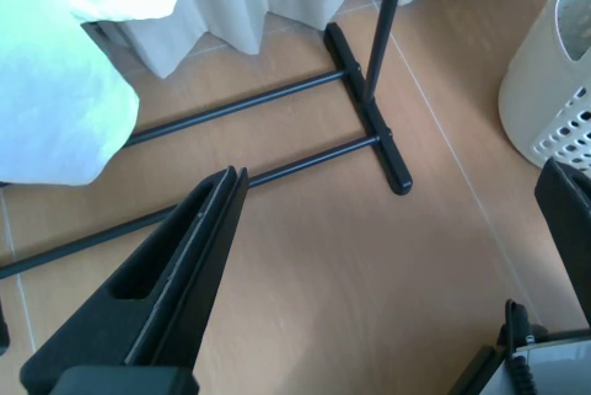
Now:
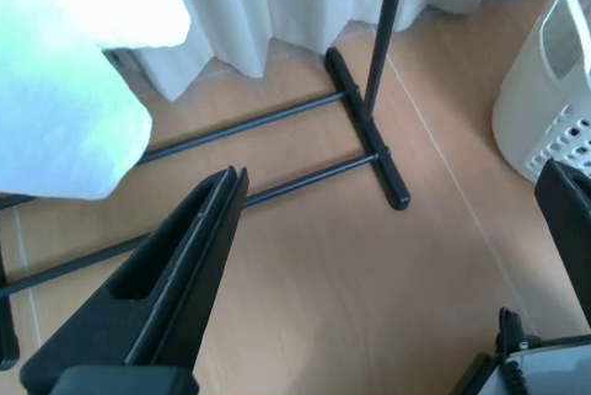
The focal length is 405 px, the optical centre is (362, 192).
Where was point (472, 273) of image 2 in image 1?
[475, 260]
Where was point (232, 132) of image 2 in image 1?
[227, 112]
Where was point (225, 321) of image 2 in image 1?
[221, 308]
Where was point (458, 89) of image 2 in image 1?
[464, 68]
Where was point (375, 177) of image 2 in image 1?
[376, 160]
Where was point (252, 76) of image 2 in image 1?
[247, 53]
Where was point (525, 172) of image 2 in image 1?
[531, 157]
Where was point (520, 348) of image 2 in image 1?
[526, 342]
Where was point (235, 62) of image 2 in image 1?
[229, 37]
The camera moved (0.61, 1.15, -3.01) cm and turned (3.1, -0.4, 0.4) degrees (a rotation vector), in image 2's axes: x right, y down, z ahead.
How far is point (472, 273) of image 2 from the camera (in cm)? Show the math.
Match in image 1: (475, 260)
Lens distortion: small
Without the rotation = (475, 260) rotated by (-3.1, 0.4, -0.4) degrees = (480, 282)
Shift in y = 282 − 273 = 9 px, too small to triangulate
Depth ≈ 81.1 cm
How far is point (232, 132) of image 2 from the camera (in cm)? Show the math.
Match in image 1: (227, 112)
Lens distortion: small
Without the rotation = (227, 112) rotated by (-3.1, 0.4, -0.4) degrees = (231, 136)
Shift in y = 136 − 132 = 4 px, too small to triangulate
Depth ≈ 85.0 cm
